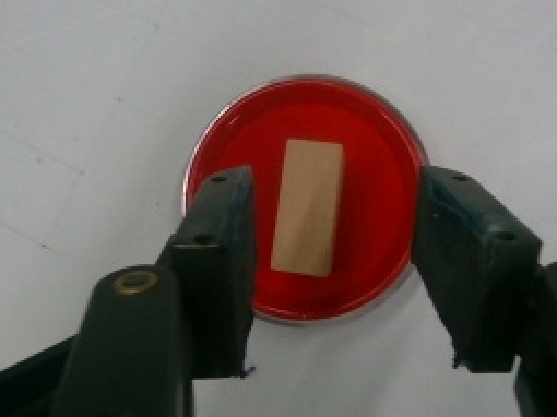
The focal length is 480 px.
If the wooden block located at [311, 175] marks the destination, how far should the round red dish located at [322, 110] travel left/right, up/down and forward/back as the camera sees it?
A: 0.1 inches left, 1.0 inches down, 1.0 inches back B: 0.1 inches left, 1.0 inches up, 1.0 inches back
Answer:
A: 0.1 inches left, 1.0 inches down, 1.0 inches back
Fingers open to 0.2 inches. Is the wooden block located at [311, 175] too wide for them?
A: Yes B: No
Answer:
A: Yes
